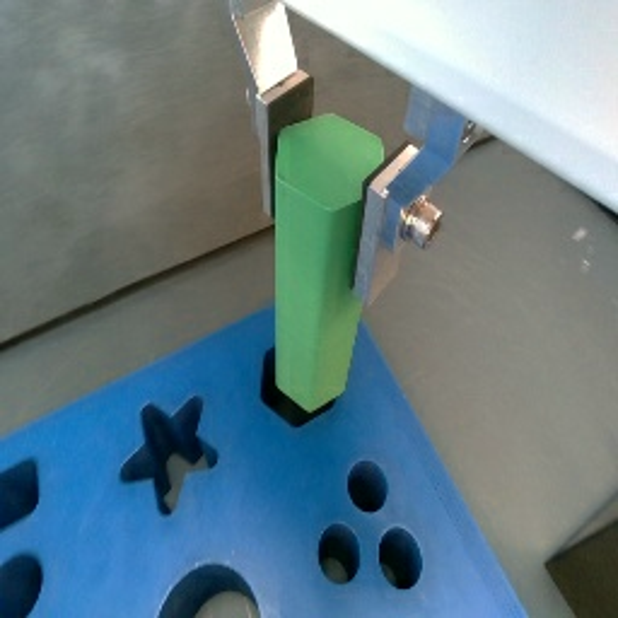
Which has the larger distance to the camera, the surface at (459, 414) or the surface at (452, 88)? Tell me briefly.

Looks like the surface at (459, 414).

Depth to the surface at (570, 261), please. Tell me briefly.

Estimated at 31.8 cm.

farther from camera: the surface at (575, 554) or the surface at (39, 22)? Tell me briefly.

It's the surface at (39, 22).

